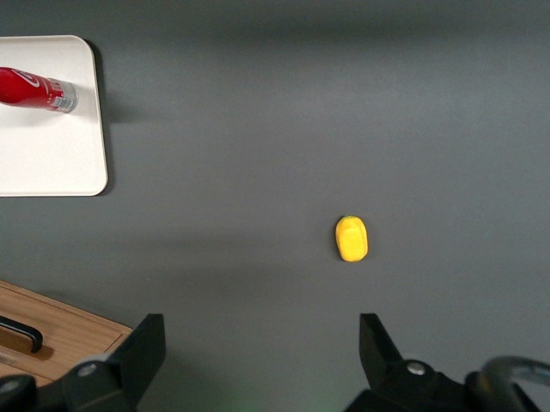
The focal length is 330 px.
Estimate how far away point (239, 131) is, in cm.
56.2
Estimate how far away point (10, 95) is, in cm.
43.7
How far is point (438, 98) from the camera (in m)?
0.54
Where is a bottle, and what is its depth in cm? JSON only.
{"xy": [23, 89], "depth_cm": 44.8}
